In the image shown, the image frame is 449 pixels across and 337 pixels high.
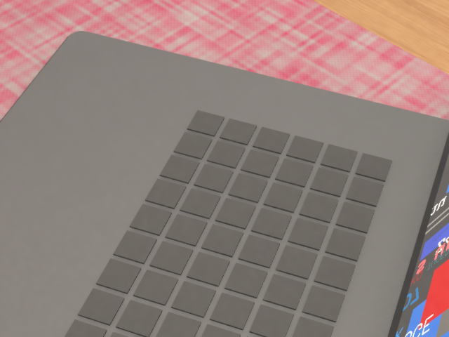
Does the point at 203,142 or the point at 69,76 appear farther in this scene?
the point at 69,76

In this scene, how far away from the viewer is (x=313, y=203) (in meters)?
0.484

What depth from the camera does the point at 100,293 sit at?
44.2 cm

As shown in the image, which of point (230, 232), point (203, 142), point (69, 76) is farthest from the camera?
point (69, 76)

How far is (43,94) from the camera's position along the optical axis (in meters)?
0.542

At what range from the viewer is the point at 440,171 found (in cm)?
49.7

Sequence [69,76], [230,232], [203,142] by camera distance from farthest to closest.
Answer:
[69,76] → [203,142] → [230,232]

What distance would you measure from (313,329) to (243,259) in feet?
0.166

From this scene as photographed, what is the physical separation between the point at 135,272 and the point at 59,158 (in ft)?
0.293

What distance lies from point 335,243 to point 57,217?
139 millimetres

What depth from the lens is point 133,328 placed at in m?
0.429

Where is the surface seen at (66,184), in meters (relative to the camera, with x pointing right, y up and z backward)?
(-0.081, -0.008, -0.493)

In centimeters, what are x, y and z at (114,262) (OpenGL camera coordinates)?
(-5.2, -4.5, -45.5)

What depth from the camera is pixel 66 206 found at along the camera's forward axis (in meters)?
0.482

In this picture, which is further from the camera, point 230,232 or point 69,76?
point 69,76

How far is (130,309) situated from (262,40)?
0.228m

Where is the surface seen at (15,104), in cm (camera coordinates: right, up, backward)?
(-11.7, 3.6, -53.6)

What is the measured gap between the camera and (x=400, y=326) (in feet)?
1.375

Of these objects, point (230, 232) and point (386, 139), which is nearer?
point (230, 232)

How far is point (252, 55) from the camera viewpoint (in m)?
0.588

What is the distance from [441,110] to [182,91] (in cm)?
15.1

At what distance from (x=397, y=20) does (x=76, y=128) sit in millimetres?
1484

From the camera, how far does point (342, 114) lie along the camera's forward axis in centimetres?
53.3
